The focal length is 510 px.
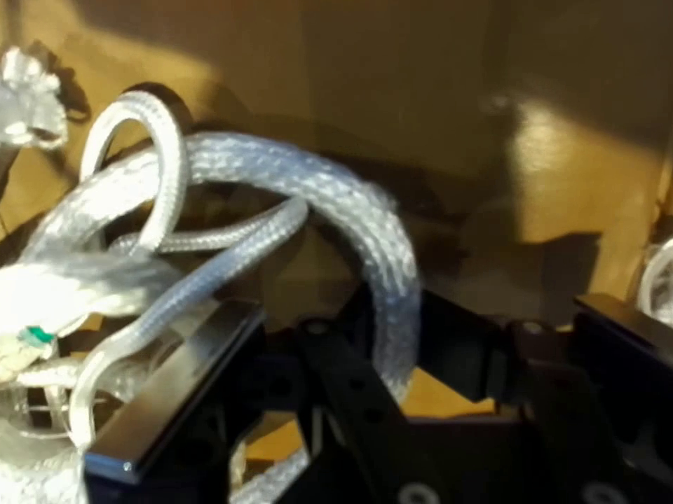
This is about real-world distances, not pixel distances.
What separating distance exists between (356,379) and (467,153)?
0.09 metres

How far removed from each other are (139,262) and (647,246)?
0.522 feet

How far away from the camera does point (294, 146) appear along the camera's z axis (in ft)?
0.47

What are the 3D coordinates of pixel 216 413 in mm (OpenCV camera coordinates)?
(-25, 33, 104)

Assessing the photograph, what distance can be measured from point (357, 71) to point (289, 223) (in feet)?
0.16

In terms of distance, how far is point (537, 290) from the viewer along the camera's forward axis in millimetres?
179

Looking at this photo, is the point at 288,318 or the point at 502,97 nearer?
the point at 502,97

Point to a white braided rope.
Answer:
(298,168)

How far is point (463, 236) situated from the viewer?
16.9 cm

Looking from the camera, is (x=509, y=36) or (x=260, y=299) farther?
(x=260, y=299)

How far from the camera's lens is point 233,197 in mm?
156

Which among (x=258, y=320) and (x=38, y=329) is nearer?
(x=258, y=320)

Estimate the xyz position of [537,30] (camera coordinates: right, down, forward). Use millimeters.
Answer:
(55, -62, 148)

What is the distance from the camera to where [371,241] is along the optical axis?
0.474 ft

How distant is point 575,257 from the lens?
0.18 metres

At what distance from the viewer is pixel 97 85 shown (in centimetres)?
14.1

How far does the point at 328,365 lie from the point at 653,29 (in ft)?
0.43

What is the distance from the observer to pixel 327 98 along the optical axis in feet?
0.49
